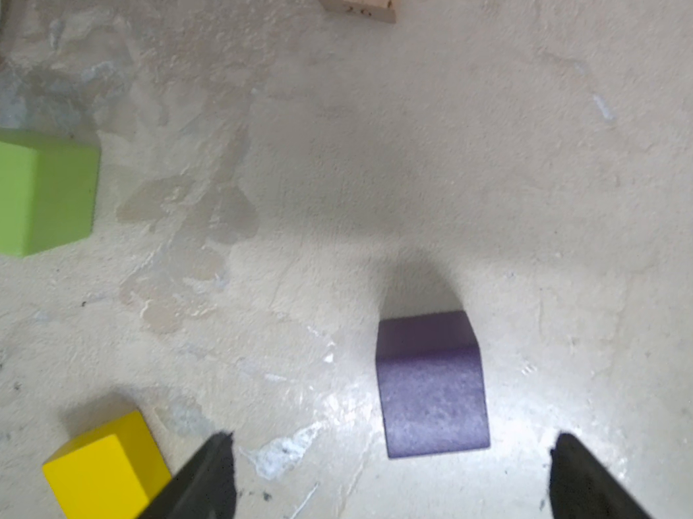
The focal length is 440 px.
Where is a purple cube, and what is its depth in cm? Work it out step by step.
Pixel: (430, 380)
Endpoints: (379, 390), (483, 378)
Apparent span = sqrt((483 - 379)**2 + (390 - 378)**2) = 105 px
True span ~ 3.0 cm
Depth = focal length * true span / apparent span = 440 * 3.0 / 105 = 12.6 cm
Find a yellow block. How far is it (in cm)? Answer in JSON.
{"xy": [105, 473], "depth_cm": 14.8}
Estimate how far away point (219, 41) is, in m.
0.146
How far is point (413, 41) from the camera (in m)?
0.145
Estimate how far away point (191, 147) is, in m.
0.150
